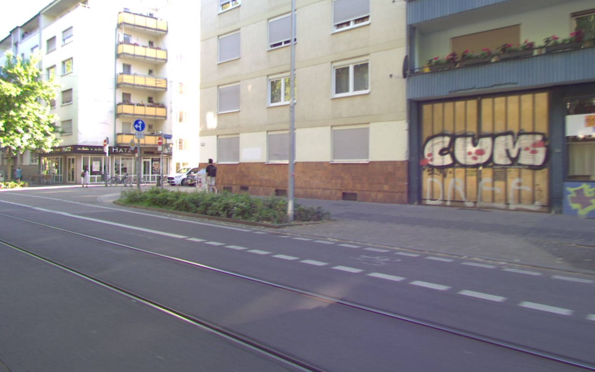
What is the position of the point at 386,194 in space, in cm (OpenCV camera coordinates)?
(346, 30, 1613)

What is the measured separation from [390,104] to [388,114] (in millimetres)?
402

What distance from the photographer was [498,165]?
532 inches

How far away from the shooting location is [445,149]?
14683mm

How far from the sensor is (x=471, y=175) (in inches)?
556

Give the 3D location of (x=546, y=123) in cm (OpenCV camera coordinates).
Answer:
(766, -187, 1256)

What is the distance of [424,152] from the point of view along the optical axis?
49.6 ft

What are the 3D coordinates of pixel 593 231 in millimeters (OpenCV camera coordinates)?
(6903, 1019, 9673)

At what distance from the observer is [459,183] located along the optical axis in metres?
14.4

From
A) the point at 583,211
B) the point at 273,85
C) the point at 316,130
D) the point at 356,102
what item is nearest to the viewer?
the point at 583,211

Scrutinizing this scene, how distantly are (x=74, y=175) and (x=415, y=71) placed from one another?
32778 mm

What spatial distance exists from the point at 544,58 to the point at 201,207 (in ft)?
39.4

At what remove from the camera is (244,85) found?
21415 millimetres

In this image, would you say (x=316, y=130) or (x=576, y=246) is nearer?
(x=576, y=246)

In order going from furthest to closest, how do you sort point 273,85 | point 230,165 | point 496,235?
point 230,165
point 273,85
point 496,235

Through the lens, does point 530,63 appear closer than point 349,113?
Yes

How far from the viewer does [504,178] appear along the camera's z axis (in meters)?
13.4

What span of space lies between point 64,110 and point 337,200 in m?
31.5

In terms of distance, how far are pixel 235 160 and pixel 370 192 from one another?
8.51 metres

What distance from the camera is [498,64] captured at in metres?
12.8

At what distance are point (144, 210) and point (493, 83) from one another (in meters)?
13.3

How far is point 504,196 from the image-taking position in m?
13.4

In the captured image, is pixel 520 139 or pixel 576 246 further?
pixel 520 139
